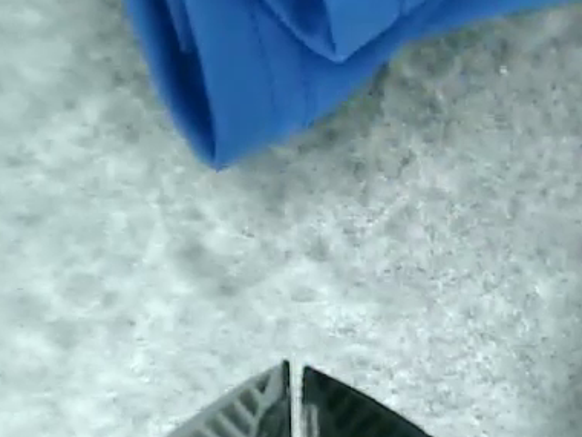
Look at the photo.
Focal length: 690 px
[request] How far does the camera sit from pixel column 311, row 275? Answer in mm.
[reply] ~164 mm.
[request] How far away does pixel column 97, row 221 sit from the point where this was shot? Answer in mm.
[reply] ~157 mm.
[request] what depth is pixel column 91, row 112 at
Answer in mm.
[reply] ~147 mm.
